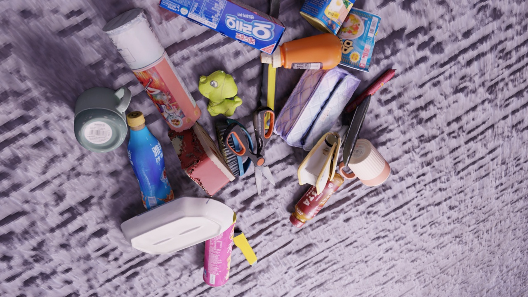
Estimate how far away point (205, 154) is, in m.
0.68
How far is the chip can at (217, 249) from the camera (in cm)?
94.1
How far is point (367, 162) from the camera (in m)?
0.93
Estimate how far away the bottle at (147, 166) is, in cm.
75.2
